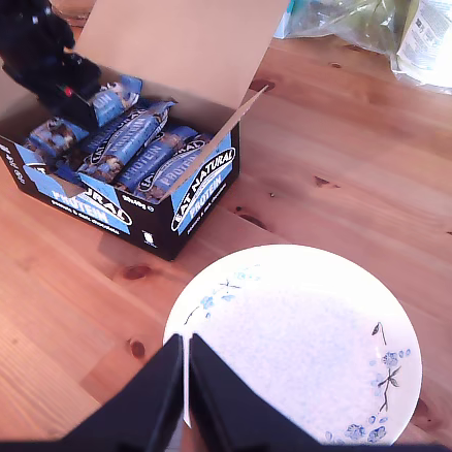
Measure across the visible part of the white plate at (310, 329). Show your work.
Physical size ≈ 18.8 cm
Edge pixels: (207, 268), (415, 403)
Apparent size = sqrt((415 - 207)^2 + (403 - 268)^2) = 248 px
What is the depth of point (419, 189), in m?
0.484
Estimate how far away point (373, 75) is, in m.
0.605
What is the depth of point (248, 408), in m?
0.089
